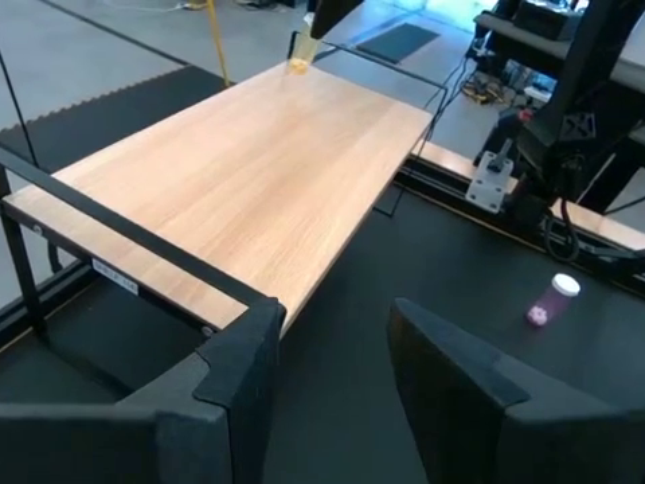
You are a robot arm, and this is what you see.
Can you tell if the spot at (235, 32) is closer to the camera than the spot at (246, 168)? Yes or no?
No
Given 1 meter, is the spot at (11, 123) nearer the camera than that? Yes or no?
No
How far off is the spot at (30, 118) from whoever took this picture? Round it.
2.0 meters
